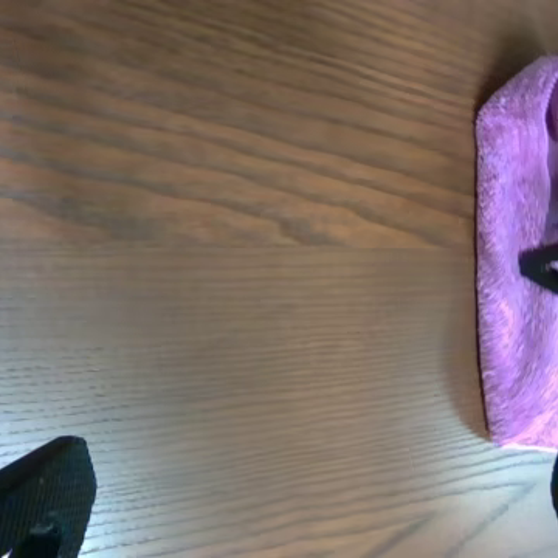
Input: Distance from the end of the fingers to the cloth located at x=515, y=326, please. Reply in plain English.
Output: The cloth located at x=515, y=326 sits 10.6 in from the gripper's fingertips.
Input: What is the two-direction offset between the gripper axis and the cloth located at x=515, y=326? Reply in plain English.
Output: The in-plane displacement from the gripper axis to the cloth located at x=515, y=326 amounts to 5.2 in to the right and 4.0 in down.
